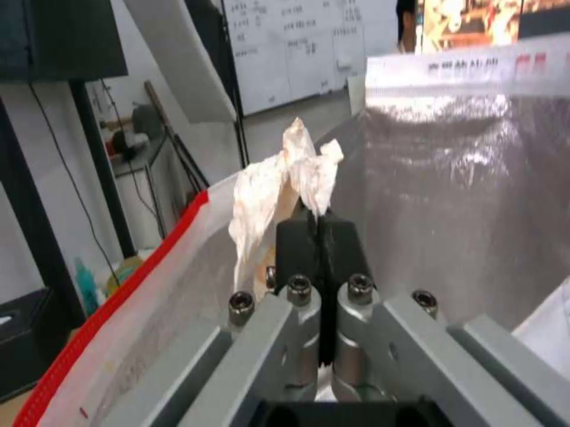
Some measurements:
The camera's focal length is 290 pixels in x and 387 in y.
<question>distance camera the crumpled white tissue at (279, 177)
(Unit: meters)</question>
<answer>The depth is 0.14 metres.</answer>
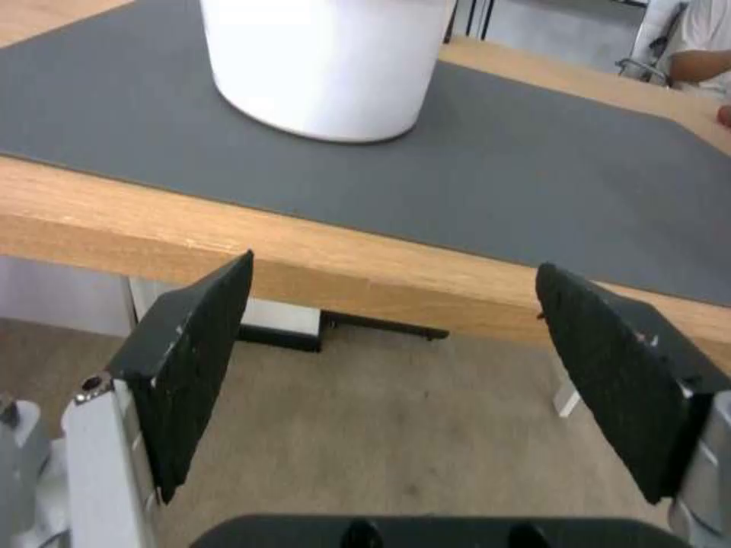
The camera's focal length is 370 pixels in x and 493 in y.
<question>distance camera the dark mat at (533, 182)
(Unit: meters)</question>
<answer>The depth is 0.32 metres.</answer>
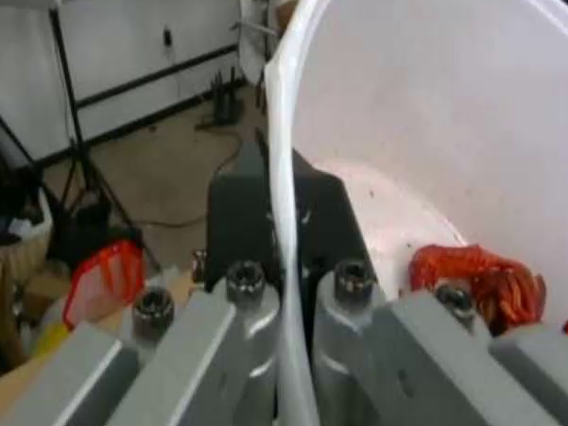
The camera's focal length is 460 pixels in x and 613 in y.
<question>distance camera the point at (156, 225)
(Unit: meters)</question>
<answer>The depth is 2.29 metres.</answer>
